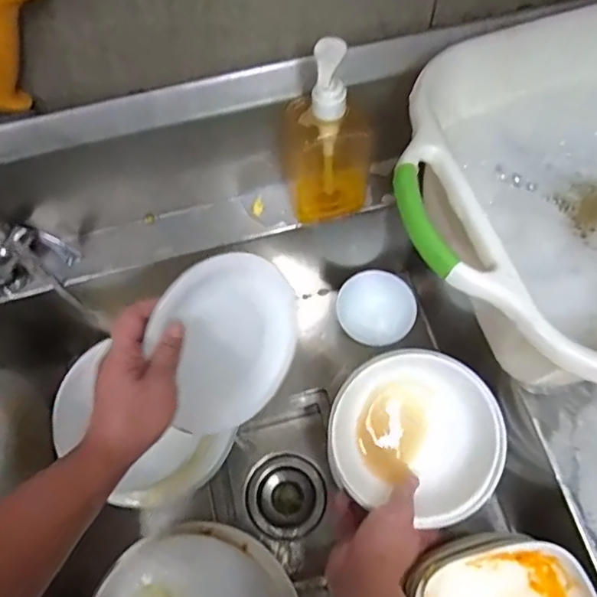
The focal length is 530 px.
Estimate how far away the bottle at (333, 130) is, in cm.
53.6
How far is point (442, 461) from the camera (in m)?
0.56
